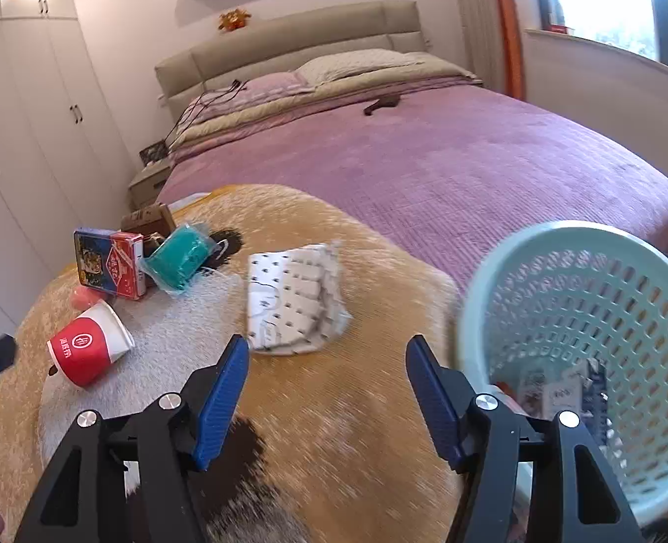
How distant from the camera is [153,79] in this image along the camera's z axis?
158.0cm

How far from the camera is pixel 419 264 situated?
229 mm

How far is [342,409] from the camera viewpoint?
146mm

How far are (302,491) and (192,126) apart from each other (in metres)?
1.62

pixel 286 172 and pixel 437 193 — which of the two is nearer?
pixel 437 193

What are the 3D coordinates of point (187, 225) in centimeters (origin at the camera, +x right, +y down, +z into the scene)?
(-13.3, -4.1, 25.1)

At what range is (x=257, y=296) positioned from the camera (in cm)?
19.8

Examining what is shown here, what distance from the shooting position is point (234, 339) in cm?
10.9

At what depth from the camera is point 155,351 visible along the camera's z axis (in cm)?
20.0

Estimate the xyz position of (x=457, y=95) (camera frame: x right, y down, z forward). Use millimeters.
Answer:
(607, -858, 1222)

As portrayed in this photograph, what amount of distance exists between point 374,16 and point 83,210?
7.350 ft

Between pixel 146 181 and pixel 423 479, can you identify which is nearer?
pixel 423 479

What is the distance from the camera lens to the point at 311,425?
0.14 m

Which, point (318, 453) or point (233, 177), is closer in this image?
point (318, 453)

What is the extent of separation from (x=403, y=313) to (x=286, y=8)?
7.551ft

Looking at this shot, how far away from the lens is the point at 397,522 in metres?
0.10

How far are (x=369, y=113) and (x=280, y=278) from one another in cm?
117.8

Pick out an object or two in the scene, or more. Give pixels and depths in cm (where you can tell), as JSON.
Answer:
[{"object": "purple bed", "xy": [454, 155], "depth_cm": 73.3}, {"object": "cup", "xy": [89, 345], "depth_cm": 18.0}, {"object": "pale green basket", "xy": [593, 293]}, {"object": "crumpled white patterned paper", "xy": [294, 300], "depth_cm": 18.8}]
